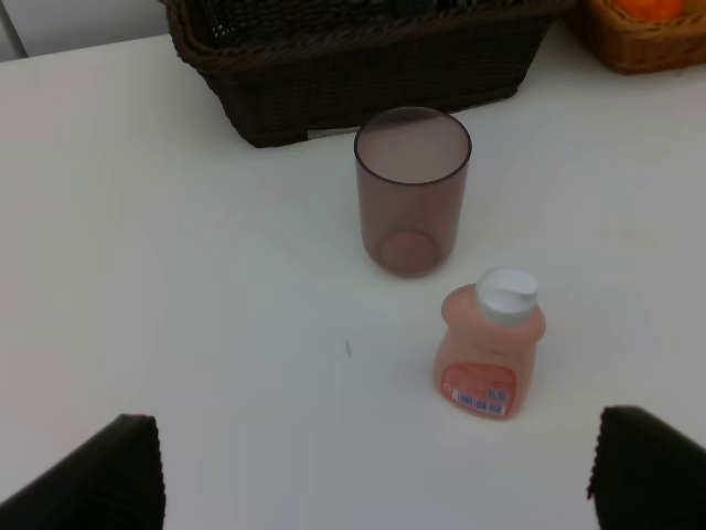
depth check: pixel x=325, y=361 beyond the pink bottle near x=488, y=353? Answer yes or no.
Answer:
yes
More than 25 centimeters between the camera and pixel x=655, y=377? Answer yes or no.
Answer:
yes
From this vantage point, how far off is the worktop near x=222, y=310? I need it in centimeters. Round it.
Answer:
It's roughly 45 centimeters from the lens.
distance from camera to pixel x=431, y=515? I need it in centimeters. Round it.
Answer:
Depth: 36 centimeters.
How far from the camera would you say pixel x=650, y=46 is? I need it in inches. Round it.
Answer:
Close to 22 inches.
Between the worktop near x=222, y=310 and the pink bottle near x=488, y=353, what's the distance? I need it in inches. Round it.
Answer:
About 8 inches, straight-line.
